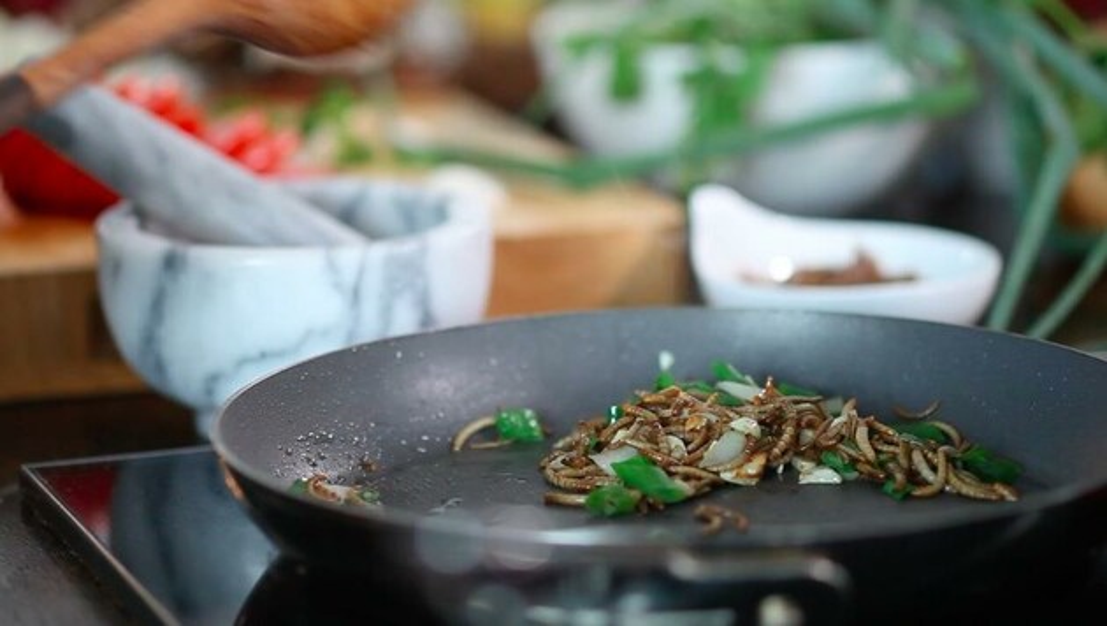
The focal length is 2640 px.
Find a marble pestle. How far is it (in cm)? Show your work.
Position in the image: (181, 178)
Opposite edges: (37, 115), (364, 241)
Apparent size = √((364 - 37)² + (241 - 115)²) = 350 px
Actual size ≈ 12.2 cm
Depth = focal length · actual size / apparent size = 2640 · 12.2 / 350 = 92.0 cm
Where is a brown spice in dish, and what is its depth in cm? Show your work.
Position in the image: (847, 273)
Opposite edges: (784, 282), (912, 275)
Apparent size = √((912 - 784)² + (282 - 275)²) = 128 px
Actual size ≈ 4.9 cm
Depth = focal length · actual size / apparent size = 2640 · 4.9 / 128 = 101.1 cm
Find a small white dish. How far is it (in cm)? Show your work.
Position in the image: (795, 241)
Opposite edges: (689, 245), (995, 283)
Apparent size = √((995 - 689)² + (283 - 245)²) = 308 px
Actual size ≈ 12.1 cm
Depth = focal length · actual size / apparent size = 2640 · 12.1 / 308 = 103.7 cm
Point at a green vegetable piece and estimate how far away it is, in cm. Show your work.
Position in the image: (649, 479)
Opposite edges: (612, 463), (684, 498)
Apparent size = √((684 - 612)² + (498 - 463)²) = 80 px
Actual size ≈ 2.3 cm
Depth = focal length · actual size / apparent size = 2640 · 2.3 / 80 = 75.9 cm
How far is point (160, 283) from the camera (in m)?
0.895
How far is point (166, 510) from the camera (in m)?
0.811
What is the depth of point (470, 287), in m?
0.931
